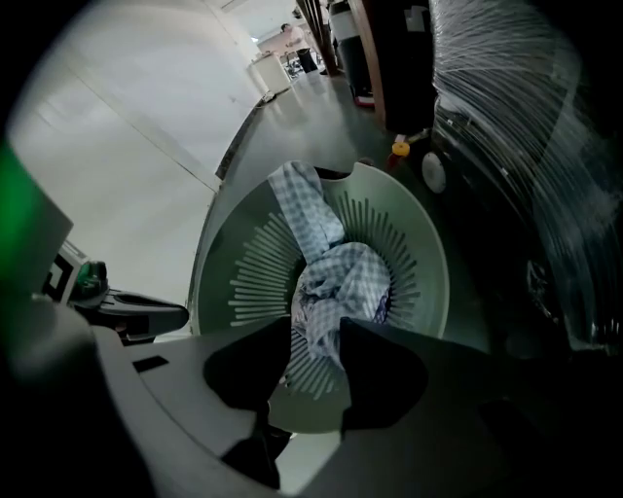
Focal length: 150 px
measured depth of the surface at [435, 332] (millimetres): 90
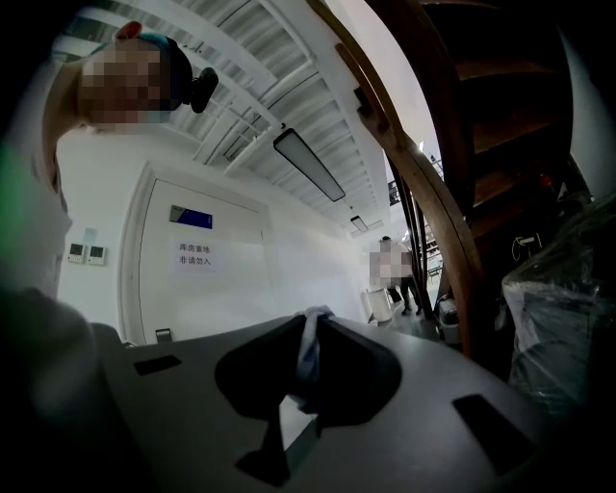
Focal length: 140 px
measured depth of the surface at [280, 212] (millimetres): 1655
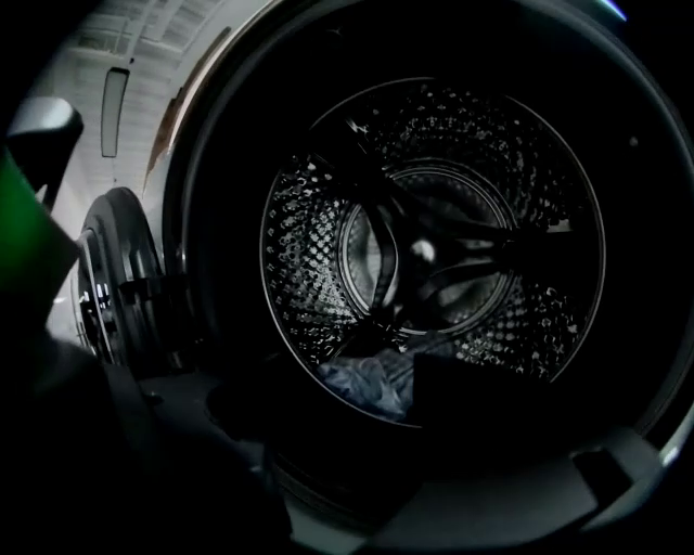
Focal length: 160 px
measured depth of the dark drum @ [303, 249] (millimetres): 409
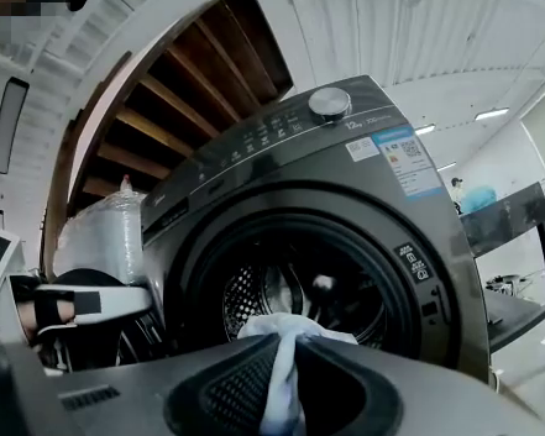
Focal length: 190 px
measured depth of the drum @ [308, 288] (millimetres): 680
